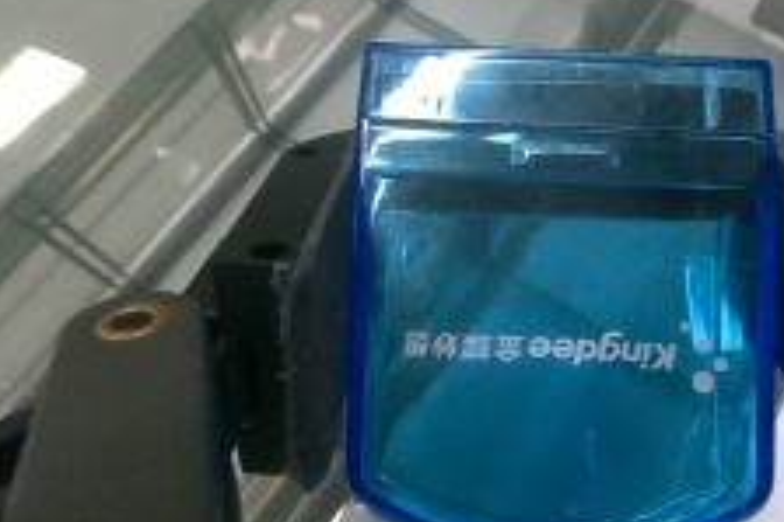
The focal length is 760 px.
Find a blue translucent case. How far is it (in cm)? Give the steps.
Location: (565, 229)
Endpoints: (351, 301), (774, 312)
Size in pixels = sqrt((774 - 351)**2 + (312 - 301)**2) = 423 px
Physical size ~ 4.7 cm
Depth = focal length * physical size / size in pixels = 760 * 4.7 / 423 = 8.4 cm
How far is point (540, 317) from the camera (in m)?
0.081
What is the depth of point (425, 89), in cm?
8.8
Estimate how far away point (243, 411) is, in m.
0.074
